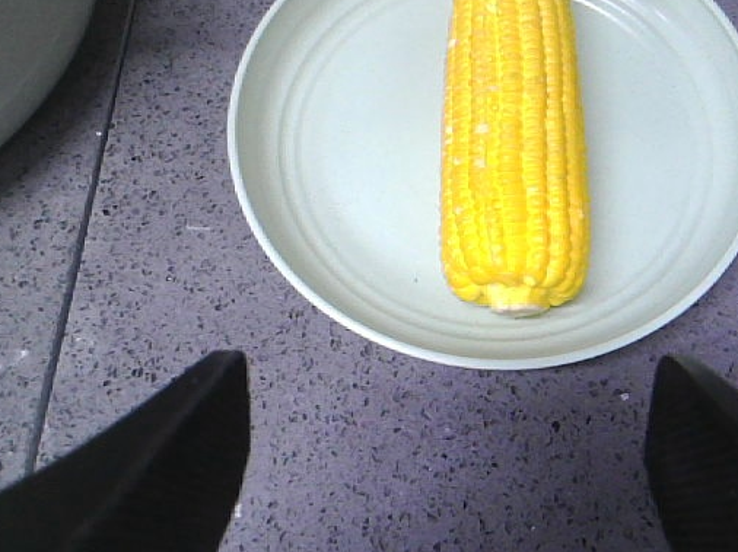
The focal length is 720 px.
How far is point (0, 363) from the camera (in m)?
0.251
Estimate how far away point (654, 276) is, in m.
0.256
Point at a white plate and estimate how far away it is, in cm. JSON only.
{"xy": [334, 107], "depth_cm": 28.6}
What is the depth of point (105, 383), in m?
0.249
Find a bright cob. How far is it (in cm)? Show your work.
Pixel: (512, 172)
Edges: (445, 107), (581, 107)
Span in pixels = 581 - 445 = 136 px
Actual span ≈ 4.6 cm
Depth = focal length × actual span / span in pixels = 720 × 4.6 / 136 = 24.4 cm
